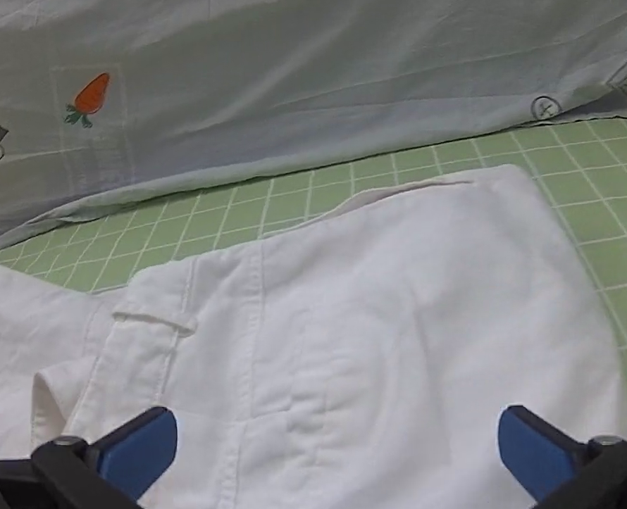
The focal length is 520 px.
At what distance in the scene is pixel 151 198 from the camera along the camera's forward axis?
532 mm

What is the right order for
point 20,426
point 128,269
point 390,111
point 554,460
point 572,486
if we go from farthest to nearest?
point 390,111 > point 128,269 > point 20,426 > point 554,460 > point 572,486

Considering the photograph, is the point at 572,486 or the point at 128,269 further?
the point at 128,269

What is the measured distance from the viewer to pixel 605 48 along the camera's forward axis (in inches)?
15.90

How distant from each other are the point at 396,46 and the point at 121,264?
31.6 cm

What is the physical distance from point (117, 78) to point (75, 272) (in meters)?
0.193

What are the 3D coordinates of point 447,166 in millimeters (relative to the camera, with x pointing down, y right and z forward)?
(-76, 113, 434)

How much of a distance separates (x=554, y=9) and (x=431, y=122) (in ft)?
0.526

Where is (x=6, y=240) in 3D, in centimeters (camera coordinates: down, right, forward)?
(-2.1, -37.0, 55.7)

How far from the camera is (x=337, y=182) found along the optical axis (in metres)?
0.457

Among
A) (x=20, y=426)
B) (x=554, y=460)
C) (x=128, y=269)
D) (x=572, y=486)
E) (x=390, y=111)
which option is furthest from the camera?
(x=390, y=111)

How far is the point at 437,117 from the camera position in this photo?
47.3cm

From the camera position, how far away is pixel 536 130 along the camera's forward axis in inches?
17.64

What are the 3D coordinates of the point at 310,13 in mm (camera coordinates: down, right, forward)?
(-219, -5, 442)

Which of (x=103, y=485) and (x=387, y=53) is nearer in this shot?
(x=103, y=485)

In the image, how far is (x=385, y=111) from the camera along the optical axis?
0.486 m

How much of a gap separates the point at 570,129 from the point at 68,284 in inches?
18.96

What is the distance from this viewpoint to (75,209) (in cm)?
53.7

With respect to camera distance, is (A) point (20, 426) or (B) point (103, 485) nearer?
(B) point (103, 485)

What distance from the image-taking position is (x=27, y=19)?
0.425m

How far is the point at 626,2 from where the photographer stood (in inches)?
14.56

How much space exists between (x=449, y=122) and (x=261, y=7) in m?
0.204
